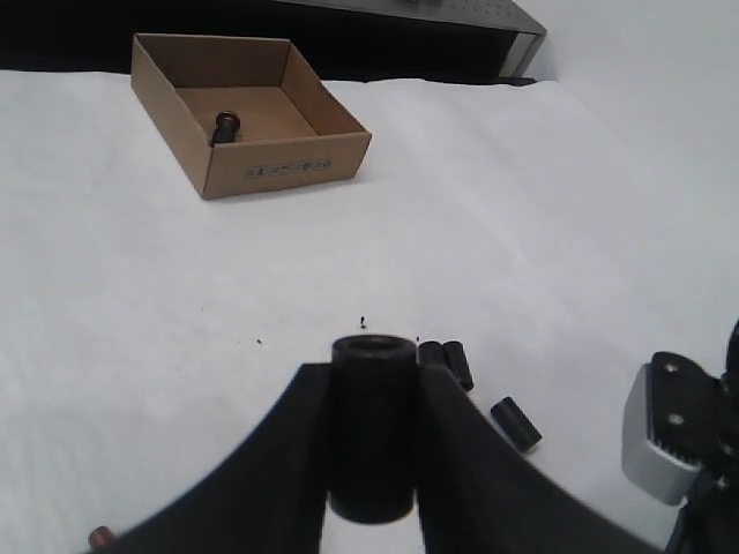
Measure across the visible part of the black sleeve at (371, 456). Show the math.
True size ≈ 3.5 cm
Edges: (370, 524), (375, 335)
Size in the image = √((375 − 370)² + (524 − 335)²) = 189 px
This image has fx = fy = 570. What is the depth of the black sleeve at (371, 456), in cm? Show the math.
Depth = focal length × true size / size in the image = 570 × 3.5 / 189 = 10.6 cm
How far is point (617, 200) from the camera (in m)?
0.685
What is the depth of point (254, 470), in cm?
7.7
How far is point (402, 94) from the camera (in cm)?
67.5
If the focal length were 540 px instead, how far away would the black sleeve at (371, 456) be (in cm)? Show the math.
Depth = focal length × true size / size in the image = 540 × 3.5 / 189 = 10.0 cm
